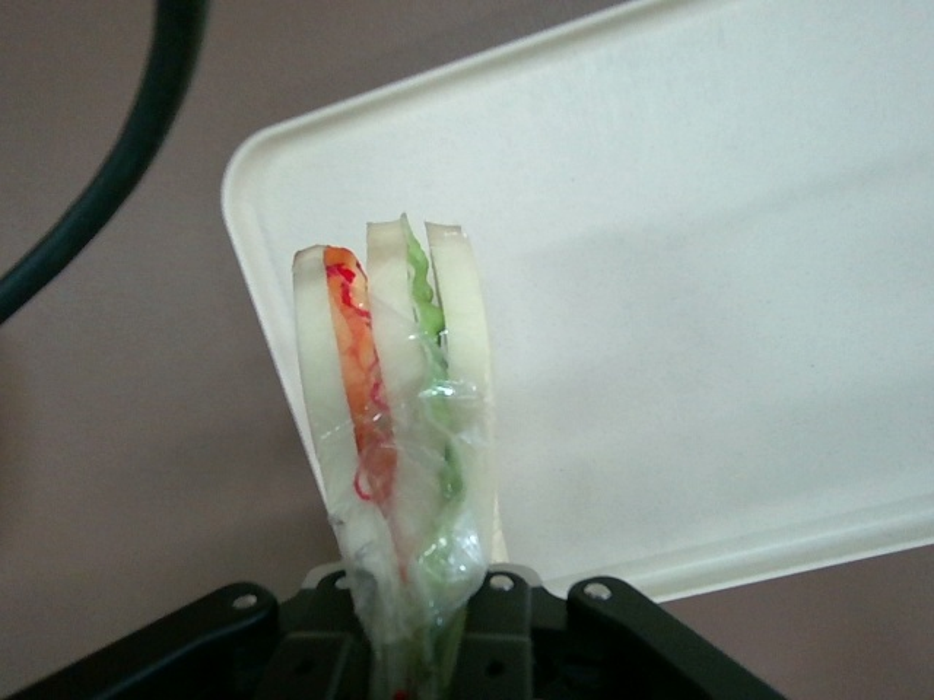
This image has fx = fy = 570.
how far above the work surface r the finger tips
120 mm

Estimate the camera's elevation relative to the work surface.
270 mm

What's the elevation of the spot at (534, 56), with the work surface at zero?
0 mm

